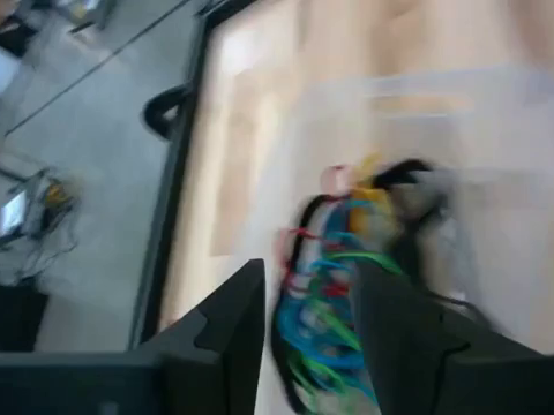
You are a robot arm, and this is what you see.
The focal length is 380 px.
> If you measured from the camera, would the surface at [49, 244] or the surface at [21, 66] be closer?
the surface at [49, 244]
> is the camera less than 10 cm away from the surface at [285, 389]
no
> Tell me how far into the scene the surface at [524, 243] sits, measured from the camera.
about 20.0 cm
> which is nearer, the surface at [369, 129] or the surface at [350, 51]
the surface at [369, 129]
